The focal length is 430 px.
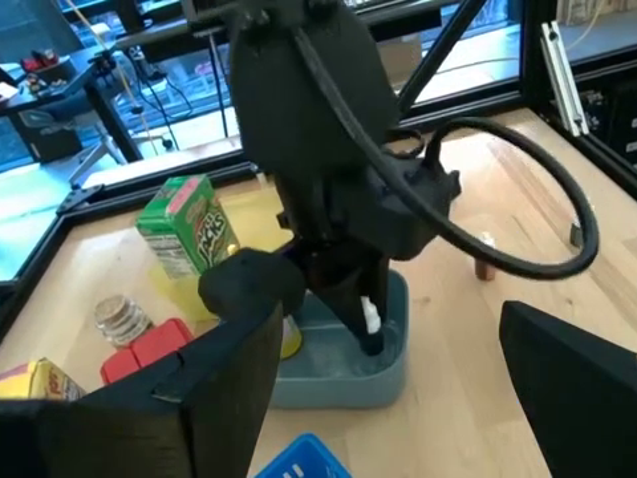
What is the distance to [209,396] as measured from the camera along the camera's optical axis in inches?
2.62

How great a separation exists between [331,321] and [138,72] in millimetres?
966

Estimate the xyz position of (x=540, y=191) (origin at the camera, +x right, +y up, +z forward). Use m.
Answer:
(0.250, 0.053, 0.464)

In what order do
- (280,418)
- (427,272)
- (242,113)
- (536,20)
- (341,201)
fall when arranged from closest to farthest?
(242,113)
(341,201)
(280,418)
(427,272)
(536,20)

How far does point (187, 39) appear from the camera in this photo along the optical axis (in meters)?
0.985

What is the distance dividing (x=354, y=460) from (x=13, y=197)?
3610mm

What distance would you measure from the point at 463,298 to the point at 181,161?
54.2 centimetres

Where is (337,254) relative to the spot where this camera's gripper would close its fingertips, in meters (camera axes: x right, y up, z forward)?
(-0.006, 0.011, 0.153)

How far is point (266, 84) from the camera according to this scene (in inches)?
6.25

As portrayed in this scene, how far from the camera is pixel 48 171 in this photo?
3.340 metres

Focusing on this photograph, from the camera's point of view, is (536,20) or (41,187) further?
(41,187)

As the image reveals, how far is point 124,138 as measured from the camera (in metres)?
2.181

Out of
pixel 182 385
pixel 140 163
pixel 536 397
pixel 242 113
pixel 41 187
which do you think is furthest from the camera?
pixel 41 187

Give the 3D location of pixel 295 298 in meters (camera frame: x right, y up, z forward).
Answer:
(-0.012, -0.032, 0.236)

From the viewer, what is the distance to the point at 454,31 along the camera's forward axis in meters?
0.542

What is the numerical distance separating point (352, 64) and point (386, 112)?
0.074 feet

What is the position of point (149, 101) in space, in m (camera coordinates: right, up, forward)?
(-0.973, 0.795, 2.562)

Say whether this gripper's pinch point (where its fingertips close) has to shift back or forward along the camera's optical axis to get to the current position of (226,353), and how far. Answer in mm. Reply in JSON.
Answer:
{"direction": "back", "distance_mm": 33}

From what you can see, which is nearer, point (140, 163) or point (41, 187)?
point (140, 163)

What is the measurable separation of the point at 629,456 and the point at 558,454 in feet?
0.068

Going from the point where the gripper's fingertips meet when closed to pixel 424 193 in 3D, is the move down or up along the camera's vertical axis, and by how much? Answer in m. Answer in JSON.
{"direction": "up", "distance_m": 0.044}

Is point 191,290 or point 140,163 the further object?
point 140,163

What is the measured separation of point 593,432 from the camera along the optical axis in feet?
0.222

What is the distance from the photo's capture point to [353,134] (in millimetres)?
162

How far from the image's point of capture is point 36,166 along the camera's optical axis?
3.496m

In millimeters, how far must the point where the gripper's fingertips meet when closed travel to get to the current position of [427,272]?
324
